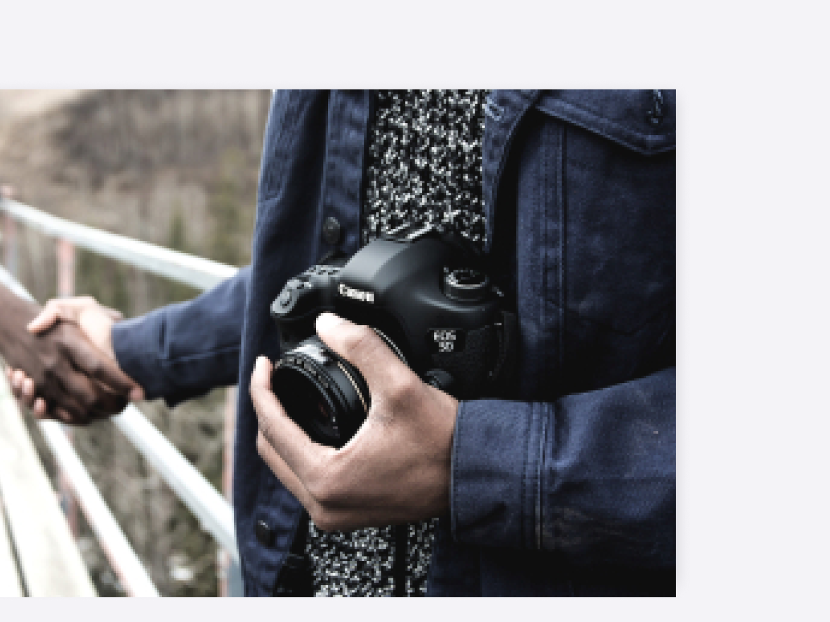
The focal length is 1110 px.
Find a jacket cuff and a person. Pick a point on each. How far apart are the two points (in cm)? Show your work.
Jacket cuff: pixel (498, 472), depth ≈ 65.1 cm
Person: pixel (417, 440), depth ≈ 66.8 cm
Difference across the image ≈ 4.9 cm
Depth difference = 66.8 − 65.1 = 1.7 cm
Straight-line distance = √(difference across the image² + depth difference²) = √(4.9² + 1.7²) = 5.2 cm
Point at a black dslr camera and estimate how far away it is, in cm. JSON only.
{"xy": [406, 318], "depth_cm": 70.7}
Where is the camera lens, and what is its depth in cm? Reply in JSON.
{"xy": [322, 392], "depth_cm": 69.3}
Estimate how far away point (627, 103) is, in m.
0.640
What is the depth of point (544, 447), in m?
0.647
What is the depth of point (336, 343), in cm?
69.4
